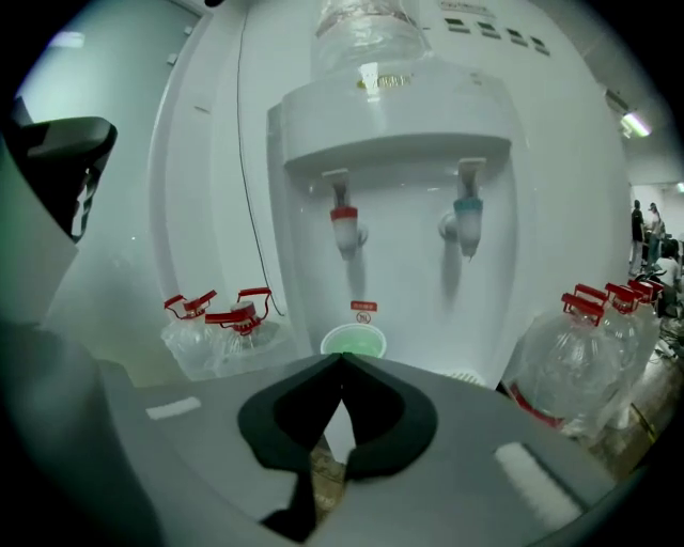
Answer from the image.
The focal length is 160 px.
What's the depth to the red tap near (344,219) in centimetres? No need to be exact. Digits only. 14
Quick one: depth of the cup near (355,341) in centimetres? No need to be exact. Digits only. 20
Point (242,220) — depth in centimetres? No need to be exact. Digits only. 56
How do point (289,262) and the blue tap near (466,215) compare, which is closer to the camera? blue tap near (466,215)
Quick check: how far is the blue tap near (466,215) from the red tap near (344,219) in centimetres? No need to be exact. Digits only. 11
